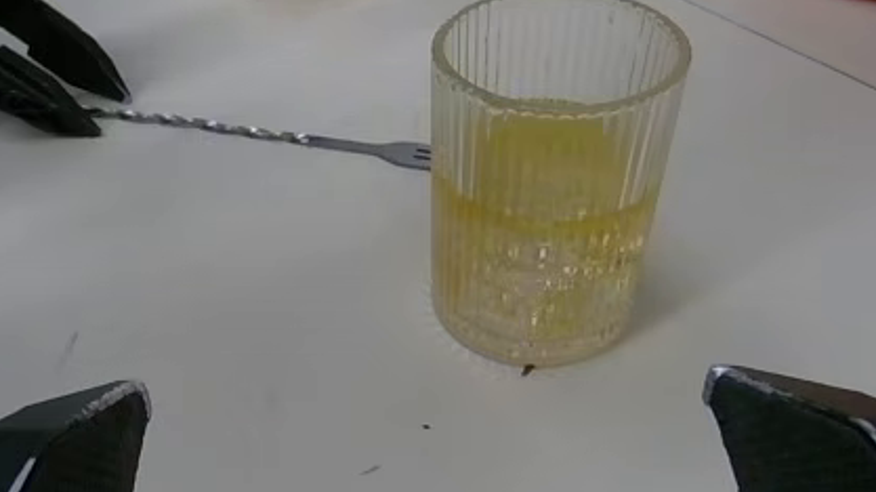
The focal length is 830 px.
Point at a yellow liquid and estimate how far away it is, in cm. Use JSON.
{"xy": [545, 230], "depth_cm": 23.4}
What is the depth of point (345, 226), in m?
0.310
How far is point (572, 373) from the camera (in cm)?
25.4
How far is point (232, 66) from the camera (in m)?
0.403
